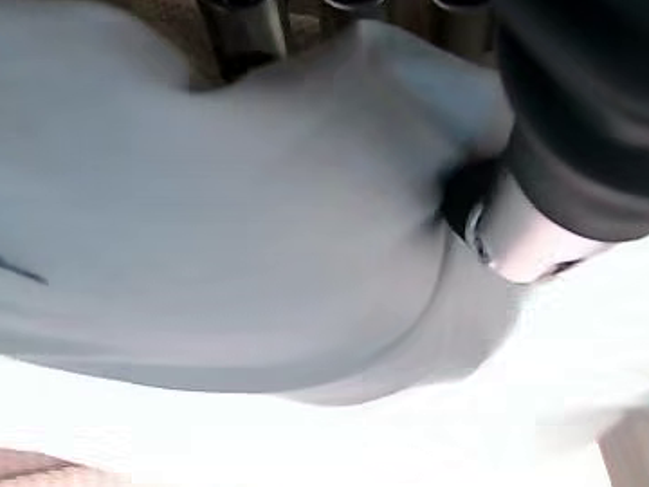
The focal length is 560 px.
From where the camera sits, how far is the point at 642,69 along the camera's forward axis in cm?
7.2

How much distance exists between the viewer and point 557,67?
81 mm

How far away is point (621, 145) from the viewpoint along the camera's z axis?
87mm

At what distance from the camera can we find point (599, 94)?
0.259ft
